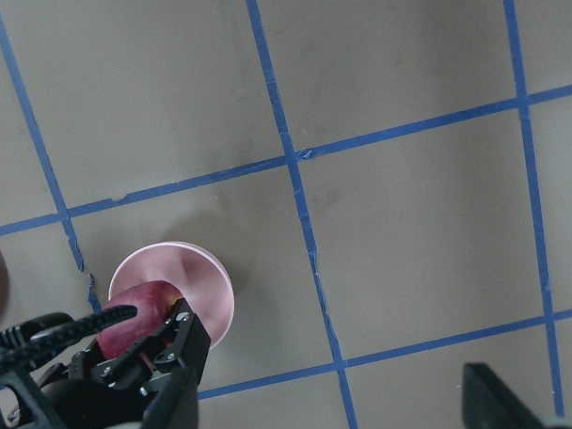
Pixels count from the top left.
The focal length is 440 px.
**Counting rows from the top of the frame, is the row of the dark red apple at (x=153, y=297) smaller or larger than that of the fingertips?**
smaller

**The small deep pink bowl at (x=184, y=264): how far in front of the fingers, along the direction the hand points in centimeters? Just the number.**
29.4

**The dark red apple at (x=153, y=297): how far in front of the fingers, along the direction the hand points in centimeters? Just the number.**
19.2

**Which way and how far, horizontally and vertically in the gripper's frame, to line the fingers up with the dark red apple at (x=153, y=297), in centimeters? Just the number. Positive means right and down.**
[-12.8, 2.7]

